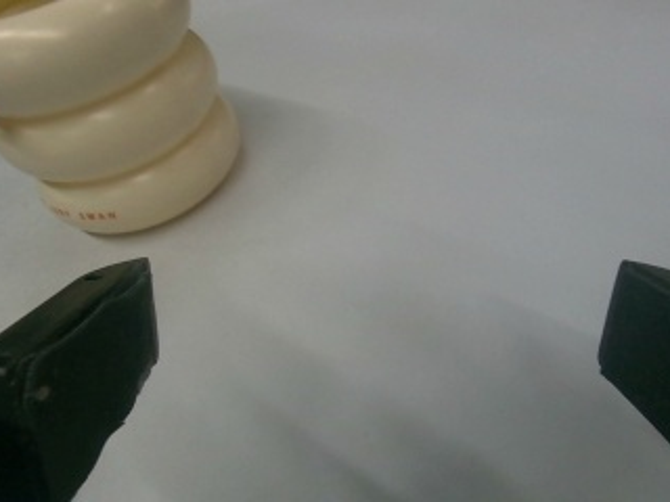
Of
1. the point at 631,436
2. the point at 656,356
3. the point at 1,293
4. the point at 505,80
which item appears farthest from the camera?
the point at 505,80

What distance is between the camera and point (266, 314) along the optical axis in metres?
0.18

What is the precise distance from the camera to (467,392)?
0.14m

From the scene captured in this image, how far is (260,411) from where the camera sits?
150 millimetres

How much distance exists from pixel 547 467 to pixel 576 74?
20.7 centimetres

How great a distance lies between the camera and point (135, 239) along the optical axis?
0.712ft

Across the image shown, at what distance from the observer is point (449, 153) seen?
21.9 centimetres

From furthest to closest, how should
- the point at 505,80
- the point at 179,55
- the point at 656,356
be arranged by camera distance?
the point at 505,80 > the point at 179,55 > the point at 656,356

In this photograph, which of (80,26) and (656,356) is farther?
(80,26)

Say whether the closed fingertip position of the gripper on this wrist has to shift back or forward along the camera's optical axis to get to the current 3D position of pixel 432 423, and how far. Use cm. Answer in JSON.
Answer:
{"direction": "forward", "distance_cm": 2.6}

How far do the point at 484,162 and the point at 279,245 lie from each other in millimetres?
102

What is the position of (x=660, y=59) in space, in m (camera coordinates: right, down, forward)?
(0.172, -0.101, 0.240)

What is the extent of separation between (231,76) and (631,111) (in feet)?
0.78

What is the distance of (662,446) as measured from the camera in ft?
0.41

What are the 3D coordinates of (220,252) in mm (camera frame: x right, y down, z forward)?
(-51, 0, 203)

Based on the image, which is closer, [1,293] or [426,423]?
[426,423]

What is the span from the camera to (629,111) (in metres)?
0.22

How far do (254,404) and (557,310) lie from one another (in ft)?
0.35

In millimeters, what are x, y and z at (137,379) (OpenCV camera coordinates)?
(-32, 21, 74)

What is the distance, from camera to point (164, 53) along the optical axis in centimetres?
17.5

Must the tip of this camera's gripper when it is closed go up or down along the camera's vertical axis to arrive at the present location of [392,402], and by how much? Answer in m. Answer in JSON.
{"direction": "down", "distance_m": 0.042}

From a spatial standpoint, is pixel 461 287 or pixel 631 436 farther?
pixel 461 287

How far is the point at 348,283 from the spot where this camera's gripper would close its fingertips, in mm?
67

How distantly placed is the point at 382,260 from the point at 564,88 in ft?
0.47

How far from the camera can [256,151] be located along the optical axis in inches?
9.77

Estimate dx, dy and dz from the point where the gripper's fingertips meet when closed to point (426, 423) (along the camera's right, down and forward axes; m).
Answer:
(0.020, 0.046, 0.026)

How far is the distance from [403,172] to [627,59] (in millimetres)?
145
